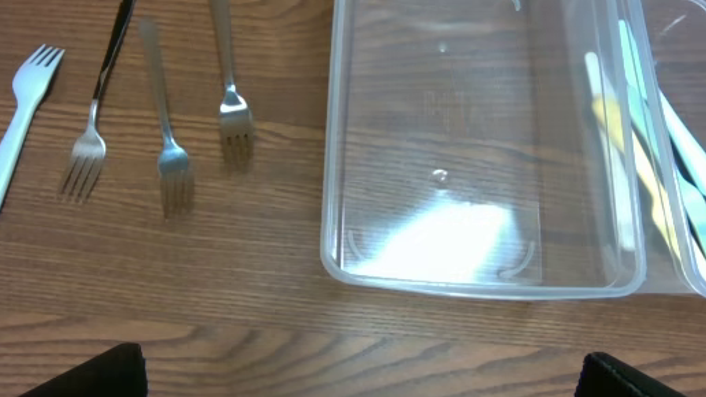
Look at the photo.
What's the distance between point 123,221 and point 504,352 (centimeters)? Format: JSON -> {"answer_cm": 29.5}
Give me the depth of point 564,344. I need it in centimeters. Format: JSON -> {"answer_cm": 32.4}
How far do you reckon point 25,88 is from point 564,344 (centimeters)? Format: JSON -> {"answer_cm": 45.5}
